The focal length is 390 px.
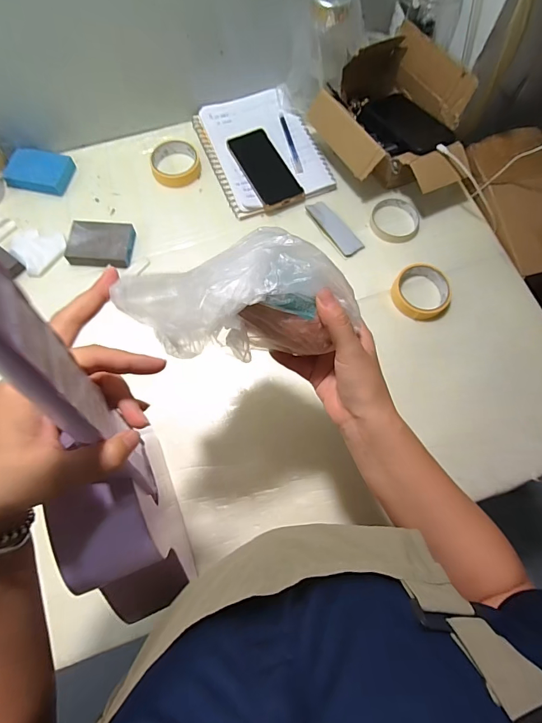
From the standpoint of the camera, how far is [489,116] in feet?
2.401

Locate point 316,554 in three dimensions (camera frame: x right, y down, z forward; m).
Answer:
(0.030, 0.128, 0.262)

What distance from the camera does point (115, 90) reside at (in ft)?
2.277

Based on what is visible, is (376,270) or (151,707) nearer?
(151,707)

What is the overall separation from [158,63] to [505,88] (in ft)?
2.013

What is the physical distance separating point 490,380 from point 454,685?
0.517 metres

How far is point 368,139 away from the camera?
2.069ft

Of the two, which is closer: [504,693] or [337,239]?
[504,693]

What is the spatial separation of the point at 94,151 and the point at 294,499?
695 millimetres

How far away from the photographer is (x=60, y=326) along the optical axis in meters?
0.238

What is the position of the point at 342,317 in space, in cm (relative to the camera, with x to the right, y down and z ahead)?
(5.5, -3.4, 30.2)

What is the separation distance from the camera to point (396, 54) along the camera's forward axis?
66.6 cm

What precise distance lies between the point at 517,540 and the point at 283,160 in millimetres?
1645

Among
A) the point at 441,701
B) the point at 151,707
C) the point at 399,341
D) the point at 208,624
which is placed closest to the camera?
the point at 441,701

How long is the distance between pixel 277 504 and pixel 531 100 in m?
0.834

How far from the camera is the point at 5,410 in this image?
20.8cm

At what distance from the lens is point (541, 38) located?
62.3 cm

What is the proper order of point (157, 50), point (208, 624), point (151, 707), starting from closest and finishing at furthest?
point (151, 707)
point (208, 624)
point (157, 50)

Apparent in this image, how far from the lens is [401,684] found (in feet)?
0.578

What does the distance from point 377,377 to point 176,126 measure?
0.660 metres

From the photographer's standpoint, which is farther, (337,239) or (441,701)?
(337,239)

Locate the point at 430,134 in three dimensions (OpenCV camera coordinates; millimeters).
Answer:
(263, -374, 647)

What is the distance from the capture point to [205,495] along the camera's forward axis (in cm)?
53.5
